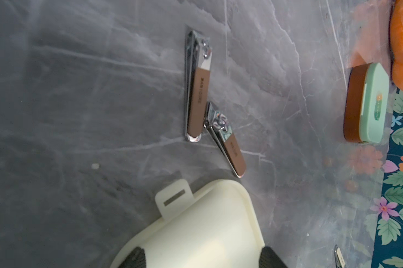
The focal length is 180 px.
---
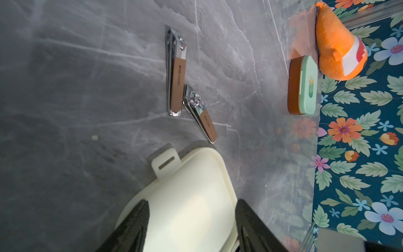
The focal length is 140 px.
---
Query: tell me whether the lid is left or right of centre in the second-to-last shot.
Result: right
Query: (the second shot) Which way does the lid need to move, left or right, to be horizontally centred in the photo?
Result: left
